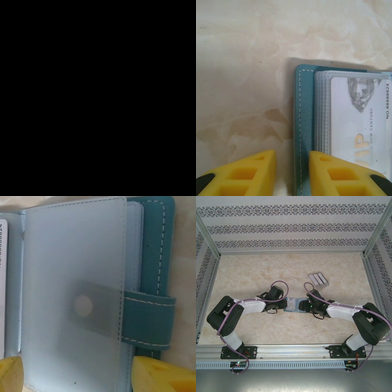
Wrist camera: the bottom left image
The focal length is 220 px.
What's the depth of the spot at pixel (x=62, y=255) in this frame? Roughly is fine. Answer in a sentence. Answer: Seen from the camera, the spot at pixel (x=62, y=255) lies at a depth of 0.10 metres.
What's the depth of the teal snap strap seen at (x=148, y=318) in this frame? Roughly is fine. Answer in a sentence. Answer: Seen from the camera, the teal snap strap seen at (x=148, y=318) lies at a depth of 0.09 metres.
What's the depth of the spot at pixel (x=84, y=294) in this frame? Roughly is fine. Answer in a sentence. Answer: Seen from the camera, the spot at pixel (x=84, y=294) lies at a depth of 0.10 metres.
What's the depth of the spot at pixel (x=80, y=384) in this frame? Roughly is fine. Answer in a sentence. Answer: Seen from the camera, the spot at pixel (x=80, y=384) lies at a depth of 0.10 metres.
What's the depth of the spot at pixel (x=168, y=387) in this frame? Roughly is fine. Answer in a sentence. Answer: Seen from the camera, the spot at pixel (x=168, y=387) lies at a depth of 0.07 metres.
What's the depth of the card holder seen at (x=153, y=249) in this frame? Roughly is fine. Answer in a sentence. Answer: Seen from the camera, the card holder seen at (x=153, y=249) lies at a depth of 0.09 metres.
